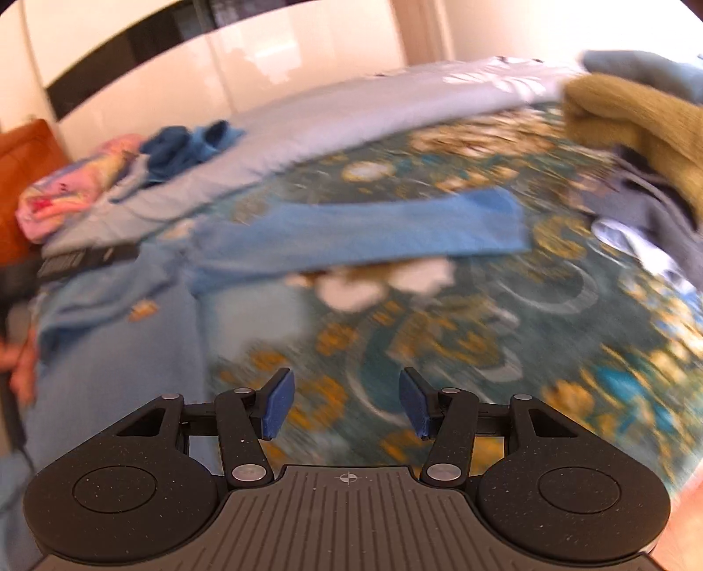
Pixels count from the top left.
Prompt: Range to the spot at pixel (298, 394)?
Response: 19.6 centimeters

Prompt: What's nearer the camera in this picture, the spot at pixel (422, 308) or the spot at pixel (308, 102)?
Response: the spot at pixel (422, 308)

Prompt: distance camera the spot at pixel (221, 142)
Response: 63.0 centimeters

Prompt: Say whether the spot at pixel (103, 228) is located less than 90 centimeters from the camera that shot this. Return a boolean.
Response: true

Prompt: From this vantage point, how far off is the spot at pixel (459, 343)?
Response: 19.2 centimeters

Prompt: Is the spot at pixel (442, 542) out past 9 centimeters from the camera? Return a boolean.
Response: false

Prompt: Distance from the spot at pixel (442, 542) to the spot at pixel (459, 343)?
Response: 16.2 centimeters

